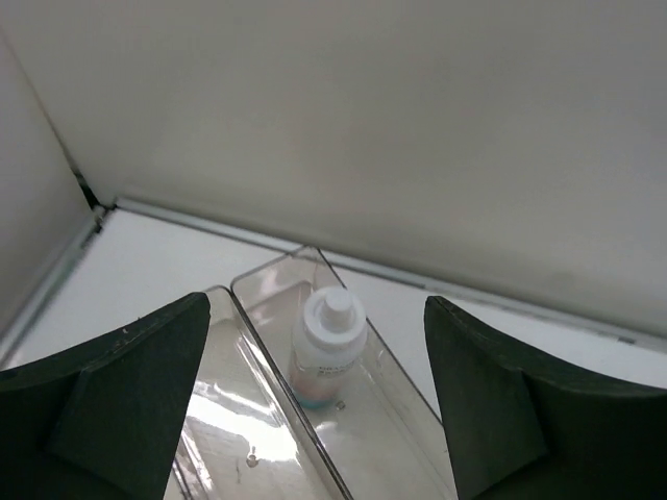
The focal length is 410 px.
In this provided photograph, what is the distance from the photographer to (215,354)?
332 millimetres

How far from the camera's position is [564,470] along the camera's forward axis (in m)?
0.064

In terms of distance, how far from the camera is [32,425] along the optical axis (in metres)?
0.063

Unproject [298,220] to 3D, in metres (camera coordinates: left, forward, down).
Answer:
(0.030, 0.391, -0.035)

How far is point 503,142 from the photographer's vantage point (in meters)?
0.270

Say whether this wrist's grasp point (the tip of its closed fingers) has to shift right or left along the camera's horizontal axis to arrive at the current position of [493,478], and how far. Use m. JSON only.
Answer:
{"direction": "right", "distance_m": 0.041}

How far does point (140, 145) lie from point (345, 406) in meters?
0.283

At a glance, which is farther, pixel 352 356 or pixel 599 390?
pixel 352 356

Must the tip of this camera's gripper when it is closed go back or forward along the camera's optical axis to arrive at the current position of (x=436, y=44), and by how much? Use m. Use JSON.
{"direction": "forward", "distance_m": 0.079}

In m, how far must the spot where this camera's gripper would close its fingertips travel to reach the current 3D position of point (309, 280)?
0.222

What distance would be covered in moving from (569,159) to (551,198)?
3.7cm

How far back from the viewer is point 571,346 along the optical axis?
1.218ft

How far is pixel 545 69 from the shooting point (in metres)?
0.226

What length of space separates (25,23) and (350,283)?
1.031ft

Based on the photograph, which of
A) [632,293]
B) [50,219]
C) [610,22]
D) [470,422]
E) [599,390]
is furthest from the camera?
[50,219]

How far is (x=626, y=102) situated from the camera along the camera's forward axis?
231mm

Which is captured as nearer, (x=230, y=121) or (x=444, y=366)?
(x=444, y=366)

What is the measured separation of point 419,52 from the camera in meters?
0.234

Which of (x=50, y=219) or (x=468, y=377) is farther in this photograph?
(x=50, y=219)

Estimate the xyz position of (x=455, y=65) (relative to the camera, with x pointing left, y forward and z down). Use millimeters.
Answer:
(-74, 236, -112)

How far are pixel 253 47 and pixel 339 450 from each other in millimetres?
288

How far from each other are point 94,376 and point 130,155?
1.114 ft

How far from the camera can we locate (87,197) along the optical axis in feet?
1.452

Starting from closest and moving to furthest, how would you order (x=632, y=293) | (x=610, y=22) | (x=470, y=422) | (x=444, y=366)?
(x=470, y=422) < (x=444, y=366) < (x=610, y=22) < (x=632, y=293)

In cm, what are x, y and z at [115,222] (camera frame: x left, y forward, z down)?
(20.9, 39.4, -3.3)

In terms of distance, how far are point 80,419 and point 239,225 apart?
1.160 ft

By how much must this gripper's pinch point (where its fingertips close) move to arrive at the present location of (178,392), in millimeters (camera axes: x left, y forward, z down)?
(40, -27, 24)
